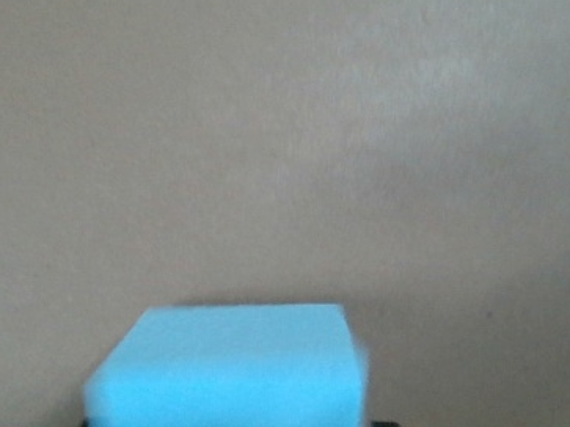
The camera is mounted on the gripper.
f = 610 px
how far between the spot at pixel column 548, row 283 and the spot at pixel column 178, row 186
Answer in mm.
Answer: About 141 mm.
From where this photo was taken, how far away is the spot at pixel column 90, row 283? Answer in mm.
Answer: About 210 mm.
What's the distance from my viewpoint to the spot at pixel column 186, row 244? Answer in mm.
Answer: About 216 mm.
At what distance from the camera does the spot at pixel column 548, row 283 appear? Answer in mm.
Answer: About 226 mm.
